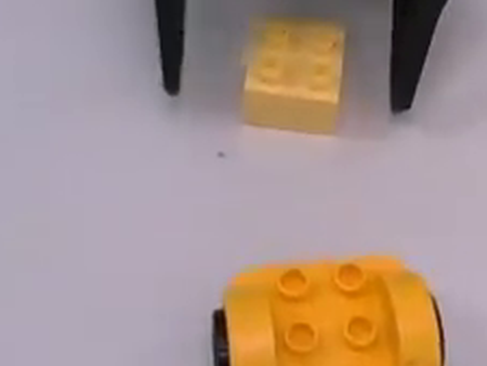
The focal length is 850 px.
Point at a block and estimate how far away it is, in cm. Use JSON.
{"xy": [291, 89], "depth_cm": 28.9}
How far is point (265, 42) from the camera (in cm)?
30.1
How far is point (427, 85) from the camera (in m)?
0.321
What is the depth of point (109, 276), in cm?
25.5
